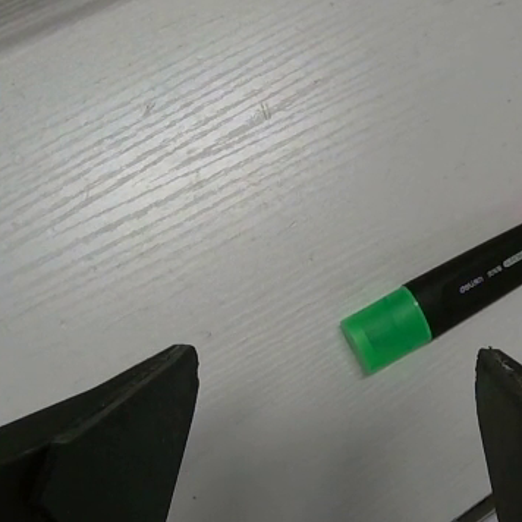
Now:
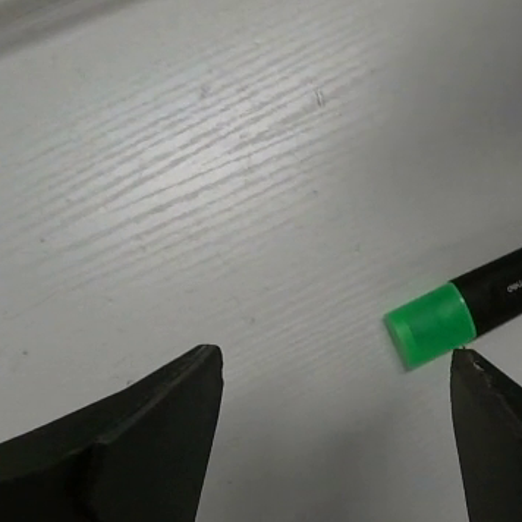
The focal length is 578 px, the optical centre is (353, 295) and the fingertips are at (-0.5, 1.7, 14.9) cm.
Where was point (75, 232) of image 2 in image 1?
[23, 256]
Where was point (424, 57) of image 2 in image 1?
[367, 67]
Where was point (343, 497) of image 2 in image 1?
[313, 503]
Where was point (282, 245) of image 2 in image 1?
[235, 258]
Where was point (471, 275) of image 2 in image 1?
[424, 278]
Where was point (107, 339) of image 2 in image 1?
[62, 362]
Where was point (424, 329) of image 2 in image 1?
[380, 334]
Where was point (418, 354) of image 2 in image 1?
[376, 359]
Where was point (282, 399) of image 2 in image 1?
[243, 411]
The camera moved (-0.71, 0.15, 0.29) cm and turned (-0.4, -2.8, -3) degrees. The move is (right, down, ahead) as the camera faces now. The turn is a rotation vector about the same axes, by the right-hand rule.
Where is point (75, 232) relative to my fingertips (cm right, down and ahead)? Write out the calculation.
In image 1: (23, 256)
Lens distortion: small, but the shift is too small to rely on once the turn is undone
Depth ≈ 23.1 cm
Right of the camera = (x - centre x) · depth / focal length = (75 - 353) · 23.1 / 578 = -11.1 cm
Down from the camera = (y - centre y) · depth / focal length = (232 - 295) · 23.1 / 578 = -2.5 cm
From the fingertips = (right, down, depth) - fingertips = (-11.1, -2.5, 23.1) - (-0.5, 1.7, 14.9) = (-10.6, -4.2, 8.2) cm
If I closed now, would that point be between the fingertips? no
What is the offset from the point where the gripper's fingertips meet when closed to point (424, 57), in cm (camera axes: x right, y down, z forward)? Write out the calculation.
In image 1: (367, 67)
Lens distortion: small
Corrected for the turn = (367, 67) rotated by (0.4, 2.8, 3) degrees = (407, 63)
Disparity in x = 407 - 424 = -17 px
Pixels from centre = 407 - 353 = 54 px
Depth = (focal length · move right - pixels from centre · move ahead) / disparity = (578 · (-0.71) - 54 · 0.29) / (-17) = (-410.38 - 15.66) / (-17) = -426.04 / (-17) = 25.1 cm
Right of the camera = (x - centre x) · depth / focal length = (424 - 353) · 25.1 / 578 = 3.1 cm
Down from the camera = (y - centre y) · depth / focal length = (57 - 295) · 25.1 / 578 = -10.3 cm
From the fingertips = (right, down, depth) - fingertips = (3.1, -10.3, 25.1) - (-0.5, 1.7, 14.9) = (3.6, -12.0, 10.2) cm
If I closed now, would that point be between the fingertips? no
